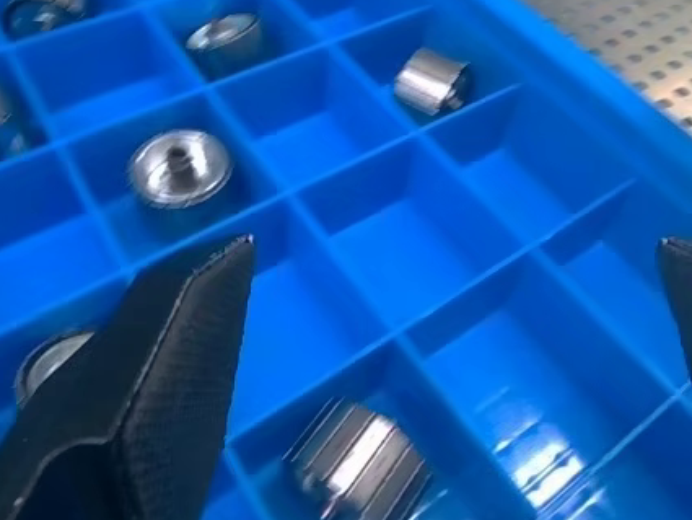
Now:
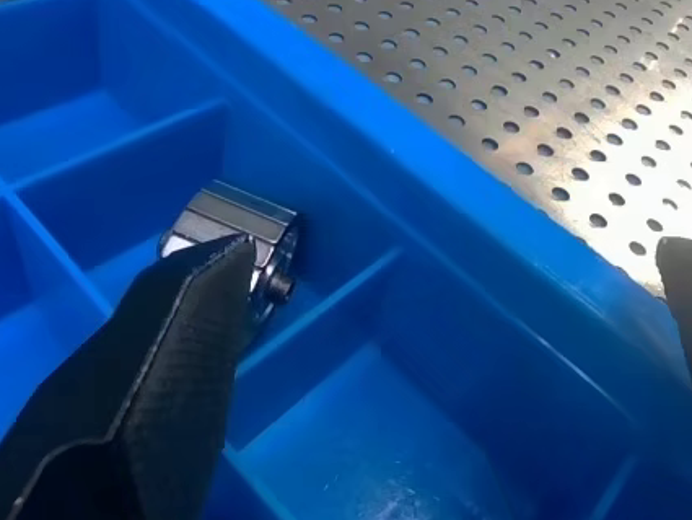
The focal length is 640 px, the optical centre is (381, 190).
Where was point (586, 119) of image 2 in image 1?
[671, 41]
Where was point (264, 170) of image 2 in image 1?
[448, 47]
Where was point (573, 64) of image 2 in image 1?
[669, 3]
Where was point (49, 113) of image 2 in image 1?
[323, 19]
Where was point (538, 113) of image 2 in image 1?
[633, 35]
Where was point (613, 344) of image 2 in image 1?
[622, 122]
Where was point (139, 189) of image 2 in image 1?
[381, 54]
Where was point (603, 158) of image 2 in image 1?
[677, 67]
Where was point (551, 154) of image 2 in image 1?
[637, 62]
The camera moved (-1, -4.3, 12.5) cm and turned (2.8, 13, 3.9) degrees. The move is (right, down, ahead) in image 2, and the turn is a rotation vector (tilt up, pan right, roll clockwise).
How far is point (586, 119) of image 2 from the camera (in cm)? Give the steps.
In image 1: (671, 41)
Lens distortion: small
With the camera's turn undone = (671, 41) rotated by (-2.8, -13, -3.9) degrees = (499, 70)
Shift in x = 499 − 586 = -87 px
Pixels from centre = 499 − 381 = 118 px
Depth = (focal length × move right − pixels from centre × move ahead) ÷ shift = (640 × (-1) − 118 × 12.5) ÷ (-87) = (-640 − 1475) ÷ (-87) = -2115 ÷ (-87) = 24.3 cm
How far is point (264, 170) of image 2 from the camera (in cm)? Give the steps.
In image 1: (448, 47)
Lens distortion: small
With the camera's turn undone = (448, 47) rotated by (-2.8, -13, -3.9) degrees = (293, 80)
Shift in y = 80 − 170 = -90 px
Pixels from centre = 80 − 190 = -110 px
Depth = (focal length × move down − pixels from centre × move ahead) ÷ shift = (640 × (-4.3) − (-110) × 12.5) ÷ (-90) = (-2752 − (-1375)) ÷ (-90) = -1377 ÷ (-90) = 15.3 cm
